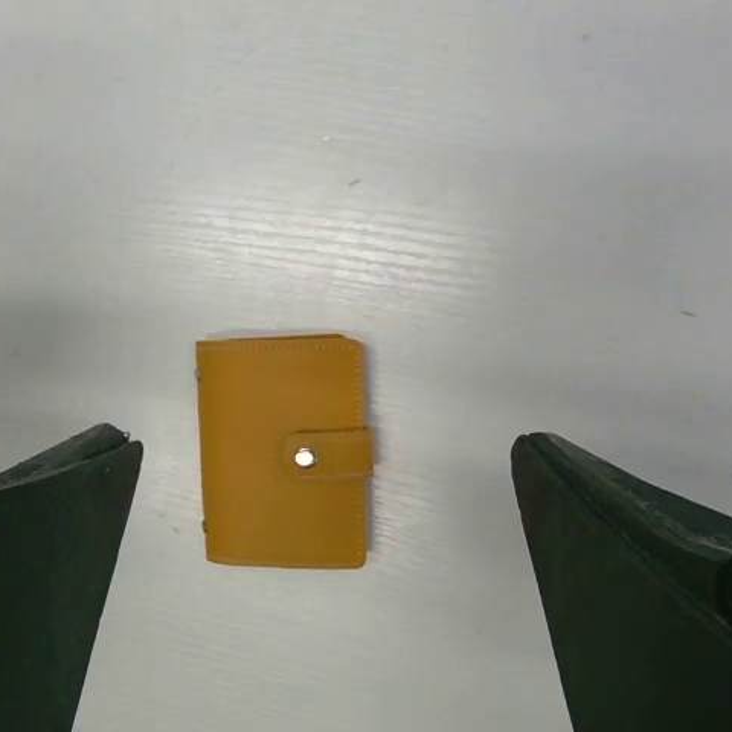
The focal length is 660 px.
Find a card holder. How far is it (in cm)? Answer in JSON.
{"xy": [287, 443], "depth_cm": 29.6}
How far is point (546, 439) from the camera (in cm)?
13.4
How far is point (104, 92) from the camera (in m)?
0.324
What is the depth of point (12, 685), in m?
0.095
